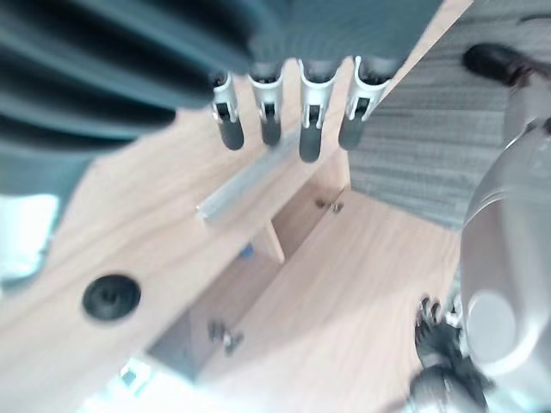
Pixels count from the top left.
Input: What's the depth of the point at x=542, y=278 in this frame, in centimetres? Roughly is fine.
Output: about 23 cm
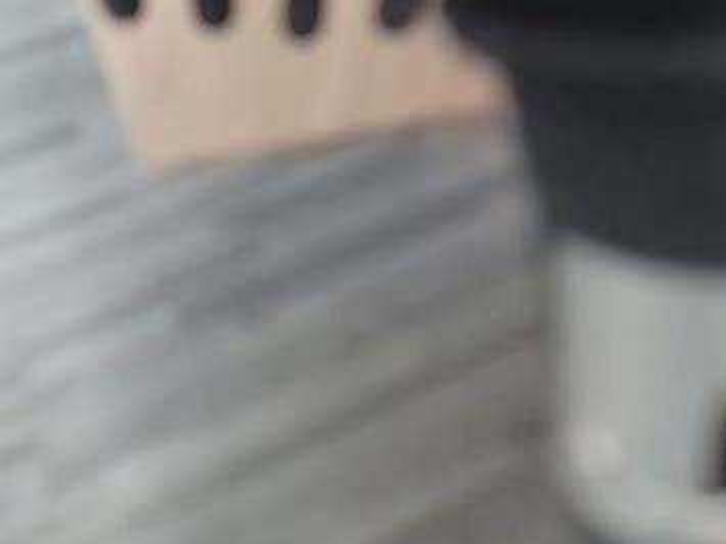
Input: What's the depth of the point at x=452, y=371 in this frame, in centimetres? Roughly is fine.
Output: about 55 cm
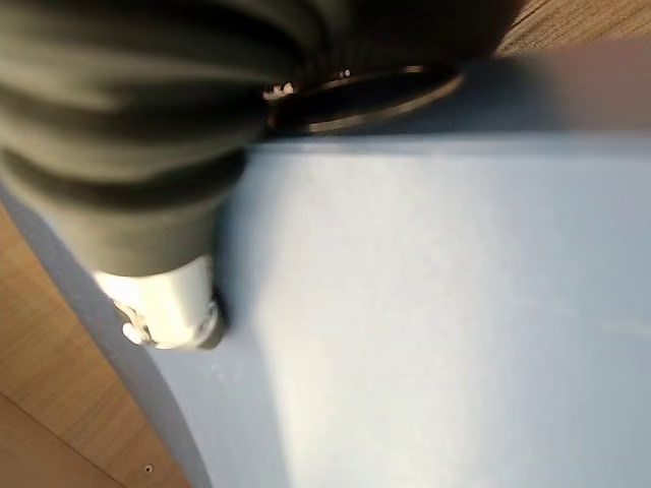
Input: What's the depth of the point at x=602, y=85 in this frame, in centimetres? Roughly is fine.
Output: about 5 cm
